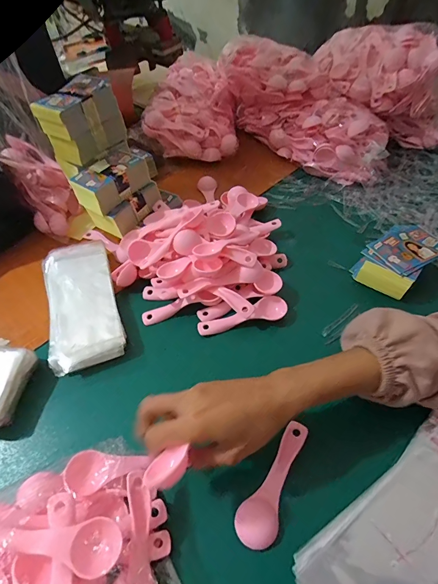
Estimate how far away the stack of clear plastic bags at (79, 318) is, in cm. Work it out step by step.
Opposite edges: (61, 247), (90, 367)
Physical size across the line of sight ≈ 16.2 cm
Size in the image = √((90 − 61)² + (367 − 247)²) = 123 px
Focal length ≈ 330 px
Depth = focal length × physical size ÷ size in the image = 330 × 16.2 ÷ 123 = 43.5 cm
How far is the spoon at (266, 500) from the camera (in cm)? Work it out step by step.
Opposite edges: (292, 421), (253, 550)
Physical size across the line of sight ≈ 12.7 cm
Size in the image = √((292 − 253)² + (550 − 421)²) = 135 px
Depth = focal length × physical size ÷ size in the image = 330 × 12.7 ÷ 135 = 31.0 cm
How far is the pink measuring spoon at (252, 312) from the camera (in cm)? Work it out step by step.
Opposite edges: (197, 326), (287, 306)
Physical size across the line of sight ≈ 11.8 cm
Size in the image = √((287 − 197)² + (326 − 306)²) = 92 px
Depth = focal length × physical size ÷ size in the image = 330 × 11.8 ÷ 92 = 42.3 cm
